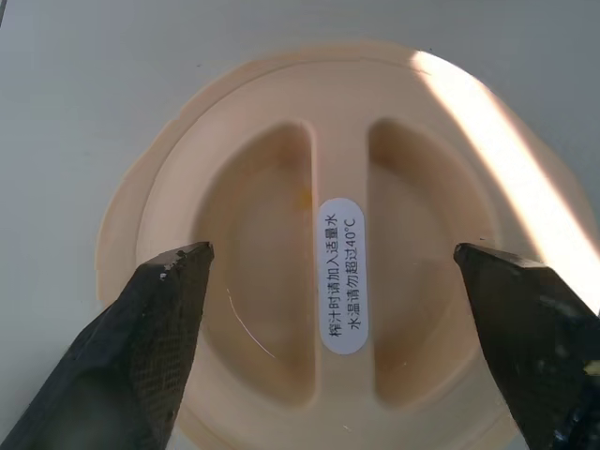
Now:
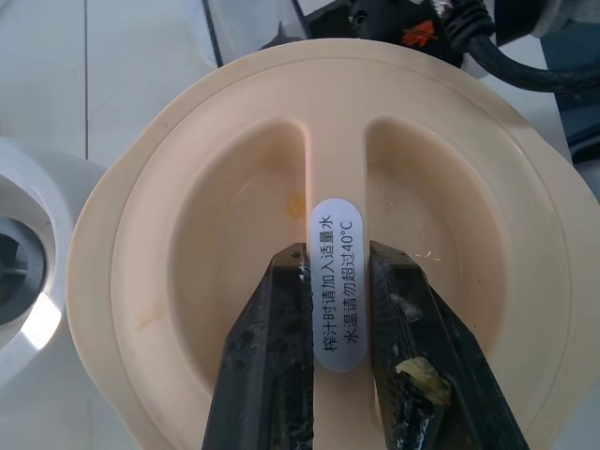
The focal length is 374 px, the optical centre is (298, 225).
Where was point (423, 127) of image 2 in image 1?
moved
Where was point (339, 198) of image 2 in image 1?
moved
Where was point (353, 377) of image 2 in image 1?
moved
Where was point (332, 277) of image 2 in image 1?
moved
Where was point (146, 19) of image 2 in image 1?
out of view
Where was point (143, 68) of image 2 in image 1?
out of view
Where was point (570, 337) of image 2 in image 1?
out of view
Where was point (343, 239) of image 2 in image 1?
moved
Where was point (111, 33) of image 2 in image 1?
out of view
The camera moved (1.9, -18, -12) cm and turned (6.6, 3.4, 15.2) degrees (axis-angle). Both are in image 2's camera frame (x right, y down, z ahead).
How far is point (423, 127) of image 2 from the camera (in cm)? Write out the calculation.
Same point in image 1: it moved, so can't triangulate
Depth by eye ≈ 11.0 cm
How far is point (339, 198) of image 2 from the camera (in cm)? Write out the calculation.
Same point in image 1: it moved, so can't triangulate
Depth by eye ≈ 9.8 cm
